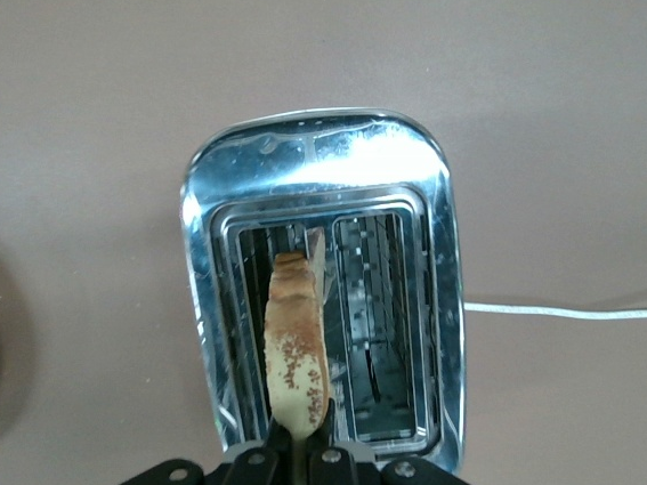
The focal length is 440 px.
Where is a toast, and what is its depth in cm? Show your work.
Location: (296, 353)
Edge pixels: (263, 337), (324, 335)
Apparent span = sqrt((324 - 263)^2 + (337 - 335)^2) = 61 px
Physical span ≈ 2.1 cm
Distance from the camera = focal length * physical span / apparent span = 440 * 2.1 / 61 = 15.1 cm
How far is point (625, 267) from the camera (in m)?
0.428
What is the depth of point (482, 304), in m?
0.435
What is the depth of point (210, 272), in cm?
24.3
